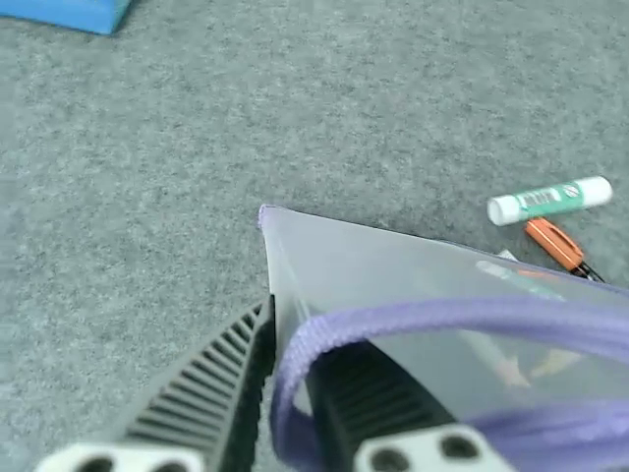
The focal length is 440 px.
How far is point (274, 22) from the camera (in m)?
0.386
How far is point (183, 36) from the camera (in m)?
0.379
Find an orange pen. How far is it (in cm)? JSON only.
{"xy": [546, 235], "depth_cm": 30.7}
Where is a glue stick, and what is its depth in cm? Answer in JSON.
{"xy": [588, 192], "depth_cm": 30.9}
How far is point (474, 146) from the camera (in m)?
0.344
